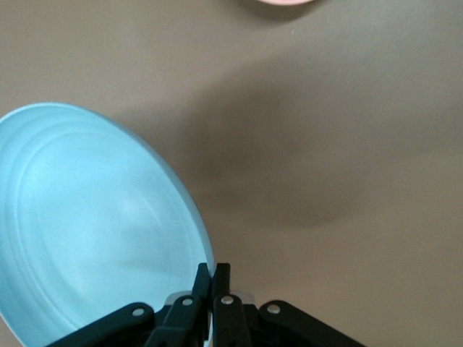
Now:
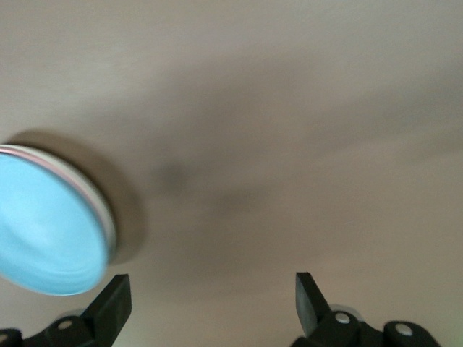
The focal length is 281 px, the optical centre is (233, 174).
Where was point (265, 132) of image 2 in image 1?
[270, 178]
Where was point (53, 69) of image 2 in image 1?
[111, 116]
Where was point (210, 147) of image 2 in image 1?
[227, 186]
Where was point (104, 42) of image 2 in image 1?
[155, 102]
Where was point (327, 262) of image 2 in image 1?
[314, 285]
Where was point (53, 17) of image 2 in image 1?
[120, 82]
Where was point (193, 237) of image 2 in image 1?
hidden
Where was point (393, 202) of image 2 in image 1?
[368, 239]
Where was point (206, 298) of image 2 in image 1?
hidden
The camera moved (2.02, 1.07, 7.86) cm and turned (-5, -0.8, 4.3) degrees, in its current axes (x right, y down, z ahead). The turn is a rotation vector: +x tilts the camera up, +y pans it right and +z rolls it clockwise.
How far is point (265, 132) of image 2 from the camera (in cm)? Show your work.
In image 1: (270, 178)
Lens distortion: small
Without the rotation = (270, 178) rotated by (5, 0.8, -4.3) degrees = (273, 150)
Disparity in y = 150 - 132 = 18 px
Pixels from centre = 150 - 174 = -24 px
Depth = (focal length * move down - pixels from centre * move ahead) / disparity = (281 * 1.07 - (-24) * 7.86) / 18 = (300.67 - (-188.64)) / 18 = 489.31 / 18 = 27.2 cm
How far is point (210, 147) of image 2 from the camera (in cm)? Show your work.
In image 1: (227, 186)
Lens distortion: small
Without the rotation = (227, 186) rotated by (5, 0.8, -4.3) degrees = (231, 162)
Disparity in x = 231 - 210 = 21 px
Pixels from centre = 231 - 233 = -2 px
Depth = (focal length * move right - pixels from centre * move ahead) / disparity = (281 * 2.02 - (-2) * 7.86) / 21 = (567.62 - (-15.72)) / 21 = 583.34 / 21 = 27.8 cm
